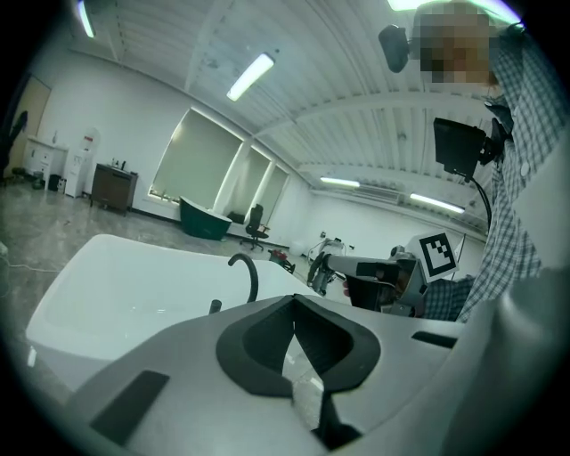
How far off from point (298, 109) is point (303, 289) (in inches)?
112.62

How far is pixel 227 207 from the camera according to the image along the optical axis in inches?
143.26

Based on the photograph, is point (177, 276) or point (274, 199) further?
point (274, 199)

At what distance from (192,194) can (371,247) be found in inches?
206.09

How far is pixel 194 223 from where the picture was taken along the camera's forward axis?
249.2 cm

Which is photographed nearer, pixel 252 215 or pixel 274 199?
pixel 252 215

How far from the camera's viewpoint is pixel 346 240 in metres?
4.28

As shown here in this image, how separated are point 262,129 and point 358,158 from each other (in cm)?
242.7

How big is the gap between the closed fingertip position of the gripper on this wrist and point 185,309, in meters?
1.18

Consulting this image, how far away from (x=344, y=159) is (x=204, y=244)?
12.291ft

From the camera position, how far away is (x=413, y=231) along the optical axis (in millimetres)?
3007

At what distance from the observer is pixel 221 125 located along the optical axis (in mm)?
2761

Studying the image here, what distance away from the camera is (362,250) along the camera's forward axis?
387.1 cm

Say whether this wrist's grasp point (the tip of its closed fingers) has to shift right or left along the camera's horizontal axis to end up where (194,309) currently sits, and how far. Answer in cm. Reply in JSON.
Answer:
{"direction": "left", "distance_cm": 73.8}

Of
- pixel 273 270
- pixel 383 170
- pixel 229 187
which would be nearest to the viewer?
pixel 273 270

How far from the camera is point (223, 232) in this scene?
3.05m

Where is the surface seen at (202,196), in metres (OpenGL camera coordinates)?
(-2.249, 0.781, -3.139)

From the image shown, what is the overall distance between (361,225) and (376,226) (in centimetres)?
48.2

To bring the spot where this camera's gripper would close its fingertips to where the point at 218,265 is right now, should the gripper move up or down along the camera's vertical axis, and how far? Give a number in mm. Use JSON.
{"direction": "down", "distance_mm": 266}

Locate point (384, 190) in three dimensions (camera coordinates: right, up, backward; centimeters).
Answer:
(244.3, 92.0, -295.6)

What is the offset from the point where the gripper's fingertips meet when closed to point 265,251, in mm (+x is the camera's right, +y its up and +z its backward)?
(-650, -673, -3639)

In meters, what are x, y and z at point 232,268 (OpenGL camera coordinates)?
(-0.477, -0.365, -1.078)

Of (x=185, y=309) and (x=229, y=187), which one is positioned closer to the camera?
(x=185, y=309)

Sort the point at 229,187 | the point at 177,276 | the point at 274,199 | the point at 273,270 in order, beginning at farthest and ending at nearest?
the point at 274,199 → the point at 229,187 → the point at 273,270 → the point at 177,276

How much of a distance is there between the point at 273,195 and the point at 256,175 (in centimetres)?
92.7

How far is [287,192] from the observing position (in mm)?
4721

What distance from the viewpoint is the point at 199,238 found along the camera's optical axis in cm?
267.5
